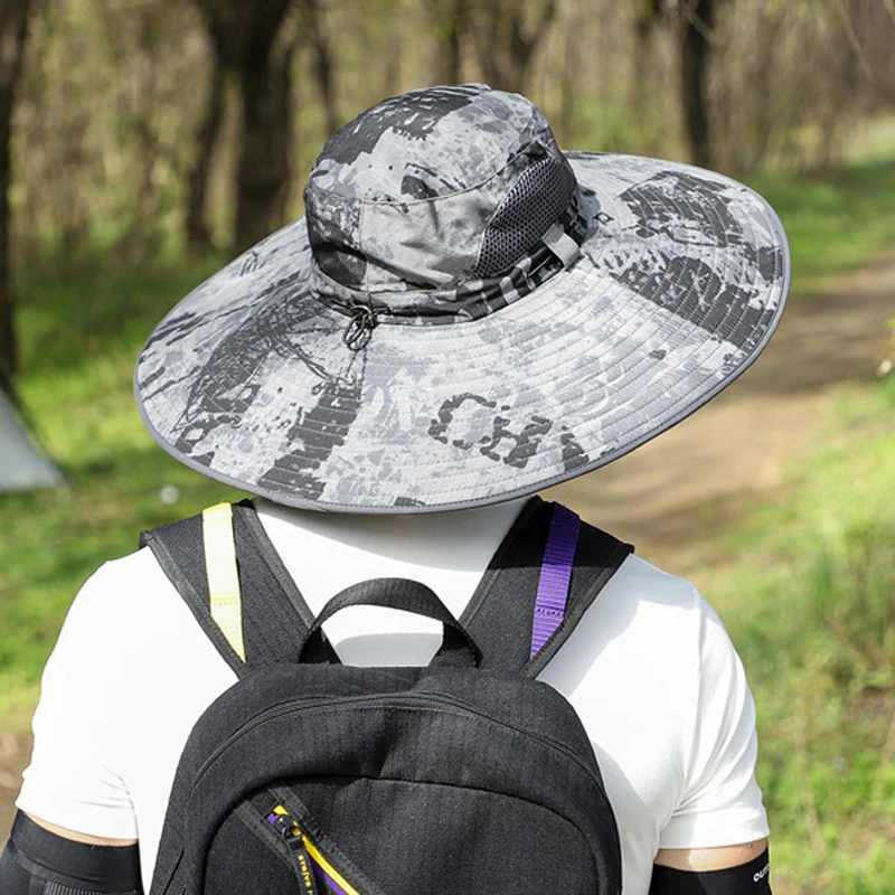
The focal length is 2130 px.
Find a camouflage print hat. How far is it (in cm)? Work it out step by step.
Pixel: (462, 317)
Opposite edges: (140, 397), (784, 236)
Span in pixels = √((784 − 140)² + (397 − 236)²) = 664 px
True span ≈ 44.2 cm
Distance from the camera = focal length × true span / span in pixels = 2130 × 44.2 / 664 = 141.8 cm
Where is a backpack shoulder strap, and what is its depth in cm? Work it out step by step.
Pixel: (234, 584)
Opposite edges: (185, 519), (292, 660)
Span in pixels = √((292 − 185)² + (660 − 519)²) = 177 px
True span ≈ 11.3 cm
Distance from the camera = focal length × true span / span in pixels = 2130 × 11.3 / 177 = 136.0 cm
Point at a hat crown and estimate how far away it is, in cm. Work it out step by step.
Pixel: (434, 191)
Opposite edges: (309, 234), (557, 149)
Span in pixels = √((557 − 309)² + (234 − 149)²) = 262 px
True span ≈ 17.3 cm
Distance from the camera = focal length × true span / span in pixels = 2130 × 17.3 / 262 = 140.6 cm
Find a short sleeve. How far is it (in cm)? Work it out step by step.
Pixel: (81, 723)
Opposite edges: (74, 828), (103, 566)
Span in pixels = √((103 − 74)² + (828 − 566)²) = 264 px
True span ≈ 17.0 cm
Distance from the camera = focal length × true span / span in pixels = 2130 × 17.0 / 264 = 137.2 cm
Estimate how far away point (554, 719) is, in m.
1.29
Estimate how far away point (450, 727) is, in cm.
128.4
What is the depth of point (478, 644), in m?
1.35
